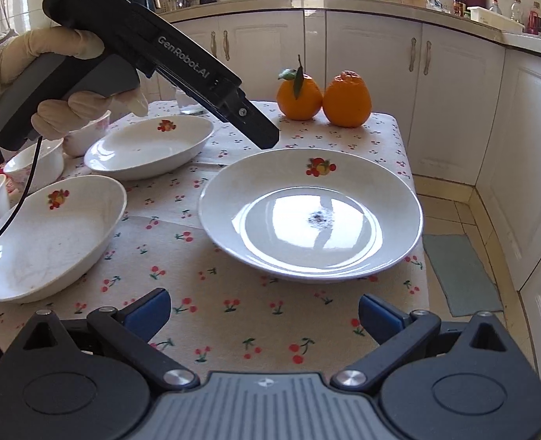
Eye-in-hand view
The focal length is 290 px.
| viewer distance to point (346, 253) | 216 millimetres. |
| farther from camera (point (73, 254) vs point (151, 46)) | Point (73, 254). |
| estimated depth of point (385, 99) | 1070 millimetres. |
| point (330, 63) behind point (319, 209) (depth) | 784 millimetres. |
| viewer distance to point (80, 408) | 39 millimetres. |
